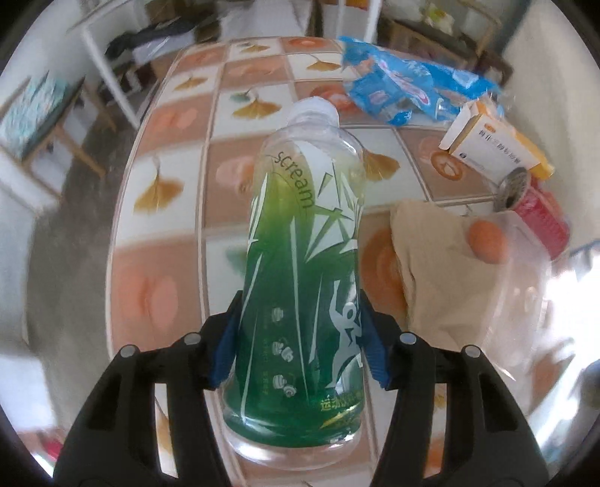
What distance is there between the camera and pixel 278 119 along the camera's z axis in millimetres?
213

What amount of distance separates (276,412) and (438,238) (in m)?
0.173

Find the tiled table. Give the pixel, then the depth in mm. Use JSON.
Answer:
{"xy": [162, 292], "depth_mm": 143}

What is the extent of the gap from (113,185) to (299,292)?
40.58 inches

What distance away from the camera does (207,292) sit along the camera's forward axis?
0.482ft

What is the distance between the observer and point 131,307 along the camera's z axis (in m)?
0.136

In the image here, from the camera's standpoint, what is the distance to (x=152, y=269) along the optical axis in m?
0.149

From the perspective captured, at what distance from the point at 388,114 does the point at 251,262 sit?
225 millimetres

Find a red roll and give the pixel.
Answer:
[540,220]

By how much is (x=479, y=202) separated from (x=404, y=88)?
5.64 inches

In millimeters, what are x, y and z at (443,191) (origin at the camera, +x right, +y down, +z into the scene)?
(136, -45, 188)

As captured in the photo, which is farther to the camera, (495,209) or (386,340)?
(495,209)

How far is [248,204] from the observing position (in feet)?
0.573

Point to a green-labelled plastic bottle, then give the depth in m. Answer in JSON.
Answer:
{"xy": [300, 225], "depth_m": 0.104}

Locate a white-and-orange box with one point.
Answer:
(490, 145)

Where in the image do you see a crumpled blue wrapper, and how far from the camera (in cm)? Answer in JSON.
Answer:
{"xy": [398, 93], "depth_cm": 20.2}

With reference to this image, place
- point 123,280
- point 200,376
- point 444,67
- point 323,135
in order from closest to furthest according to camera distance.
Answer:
point 200,376 < point 323,135 < point 123,280 < point 444,67

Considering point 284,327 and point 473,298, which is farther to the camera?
point 473,298

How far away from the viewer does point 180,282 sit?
148 mm

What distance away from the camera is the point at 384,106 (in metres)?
0.218

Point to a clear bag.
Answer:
(522, 293)

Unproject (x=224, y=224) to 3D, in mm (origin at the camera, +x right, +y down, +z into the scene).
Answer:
(-58, -11, 167)

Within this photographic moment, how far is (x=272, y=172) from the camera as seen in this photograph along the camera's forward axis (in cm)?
11.5
